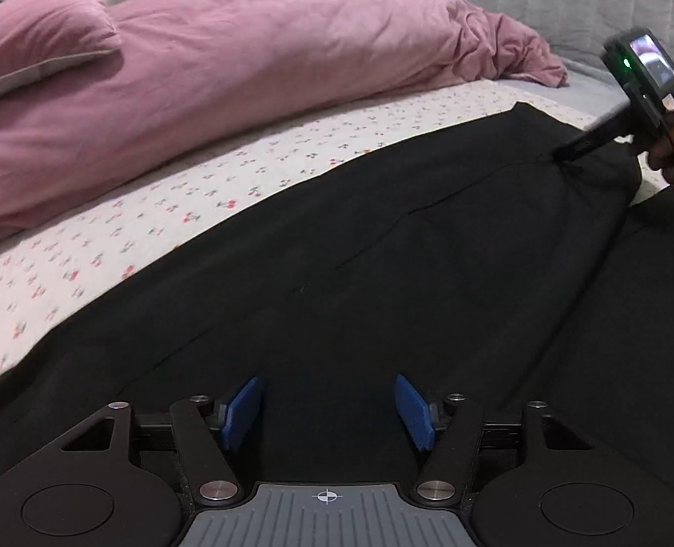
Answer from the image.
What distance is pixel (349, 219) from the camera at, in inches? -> 10.2 inches.
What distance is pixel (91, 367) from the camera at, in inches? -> 6.6 inches.
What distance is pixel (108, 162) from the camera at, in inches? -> 13.3 inches.
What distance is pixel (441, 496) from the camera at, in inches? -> 2.2 inches.
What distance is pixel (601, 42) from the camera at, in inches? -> 28.8 inches.
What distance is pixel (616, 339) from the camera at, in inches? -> 6.1 inches.
